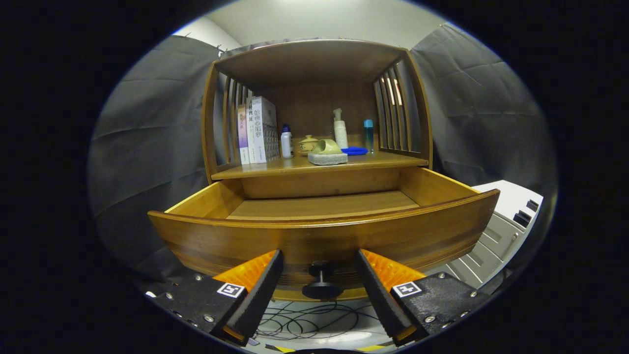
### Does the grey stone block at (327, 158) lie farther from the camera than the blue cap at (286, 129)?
nope

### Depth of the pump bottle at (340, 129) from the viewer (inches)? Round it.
22 in

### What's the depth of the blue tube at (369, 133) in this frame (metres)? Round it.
0.55 m

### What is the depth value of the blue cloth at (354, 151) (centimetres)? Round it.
50 cm

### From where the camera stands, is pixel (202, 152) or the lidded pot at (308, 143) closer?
the lidded pot at (308, 143)

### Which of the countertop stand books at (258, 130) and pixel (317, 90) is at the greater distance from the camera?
pixel (317, 90)

